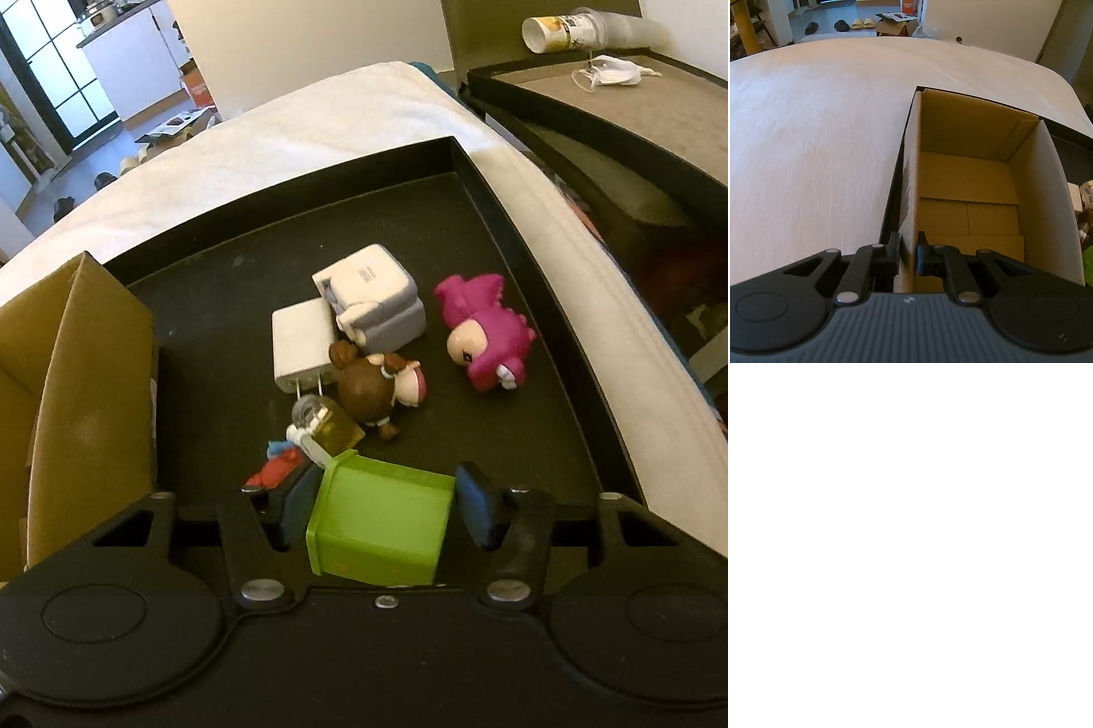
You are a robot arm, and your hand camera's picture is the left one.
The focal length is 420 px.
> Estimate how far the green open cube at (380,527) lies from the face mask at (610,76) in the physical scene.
About 58.5 cm, straight-line.
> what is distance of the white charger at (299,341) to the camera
I'd estimate 22.5 cm.
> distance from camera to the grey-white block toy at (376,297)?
Somewhere near 19.8 cm.
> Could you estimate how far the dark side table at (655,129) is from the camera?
The camera is 31.2 cm from the dark side table at (655,129).
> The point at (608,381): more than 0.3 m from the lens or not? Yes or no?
no
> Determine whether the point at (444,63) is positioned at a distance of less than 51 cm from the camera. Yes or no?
no
